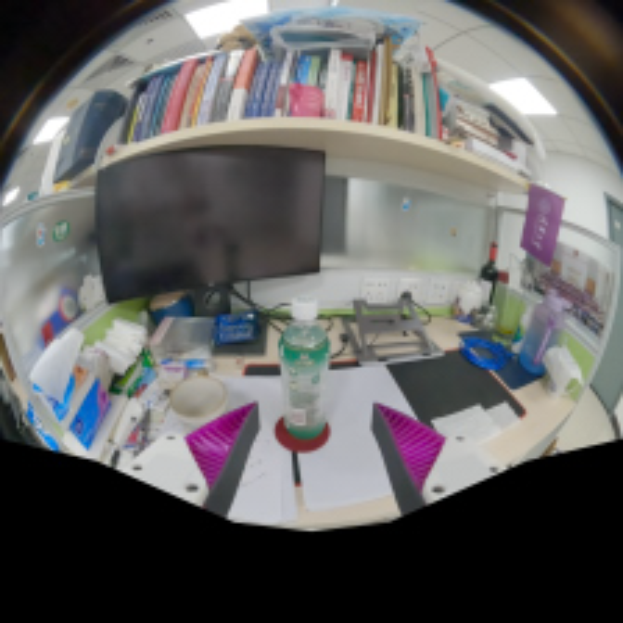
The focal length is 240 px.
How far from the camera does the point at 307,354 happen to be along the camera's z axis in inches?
10.31

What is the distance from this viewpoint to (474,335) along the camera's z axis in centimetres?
63.1

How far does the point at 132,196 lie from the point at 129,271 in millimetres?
169

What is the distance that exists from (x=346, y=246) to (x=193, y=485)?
69.1cm

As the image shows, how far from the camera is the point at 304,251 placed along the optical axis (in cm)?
59.7

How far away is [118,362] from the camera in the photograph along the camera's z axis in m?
0.353

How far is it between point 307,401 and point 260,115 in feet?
1.783

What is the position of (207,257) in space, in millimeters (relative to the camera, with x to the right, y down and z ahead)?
(-236, -120, 504)

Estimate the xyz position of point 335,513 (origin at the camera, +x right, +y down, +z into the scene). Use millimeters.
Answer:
(29, 258, 225)

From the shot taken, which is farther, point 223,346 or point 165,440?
point 223,346

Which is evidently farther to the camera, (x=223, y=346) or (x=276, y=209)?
(x=223, y=346)

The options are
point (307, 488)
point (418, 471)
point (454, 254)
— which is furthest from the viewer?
point (454, 254)

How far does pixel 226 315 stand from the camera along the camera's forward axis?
61.9 centimetres

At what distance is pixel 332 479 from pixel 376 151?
2.096 feet

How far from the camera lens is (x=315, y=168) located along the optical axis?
20.09 inches

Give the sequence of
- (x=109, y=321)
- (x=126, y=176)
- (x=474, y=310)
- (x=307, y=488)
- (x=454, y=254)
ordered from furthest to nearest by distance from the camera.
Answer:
(x=454, y=254)
(x=474, y=310)
(x=109, y=321)
(x=126, y=176)
(x=307, y=488)

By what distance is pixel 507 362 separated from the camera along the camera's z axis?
48.4cm

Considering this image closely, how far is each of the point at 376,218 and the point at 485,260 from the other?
47.7cm

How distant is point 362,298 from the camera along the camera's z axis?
71.5 centimetres

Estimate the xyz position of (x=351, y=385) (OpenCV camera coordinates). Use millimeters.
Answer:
(78, 147, 461)

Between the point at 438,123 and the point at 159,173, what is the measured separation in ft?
1.934

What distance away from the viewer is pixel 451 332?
659 mm

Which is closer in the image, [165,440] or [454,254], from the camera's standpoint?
[165,440]
